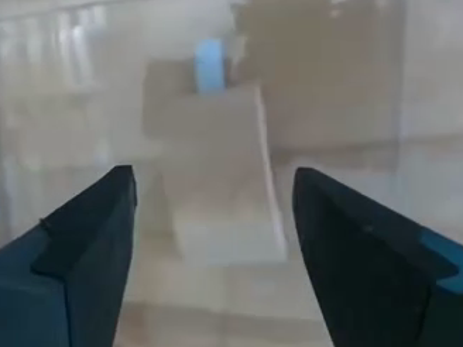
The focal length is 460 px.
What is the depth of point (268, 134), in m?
0.155
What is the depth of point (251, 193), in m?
0.160
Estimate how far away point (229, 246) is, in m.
0.166
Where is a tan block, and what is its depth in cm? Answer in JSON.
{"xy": [225, 169], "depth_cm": 16.0}
